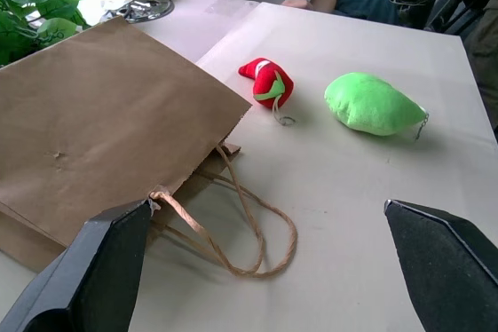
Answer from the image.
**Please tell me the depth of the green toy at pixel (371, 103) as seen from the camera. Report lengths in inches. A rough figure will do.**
14 inches.

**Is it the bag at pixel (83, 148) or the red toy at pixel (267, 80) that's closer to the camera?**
The bag.

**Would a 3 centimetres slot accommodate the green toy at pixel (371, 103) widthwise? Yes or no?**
No.

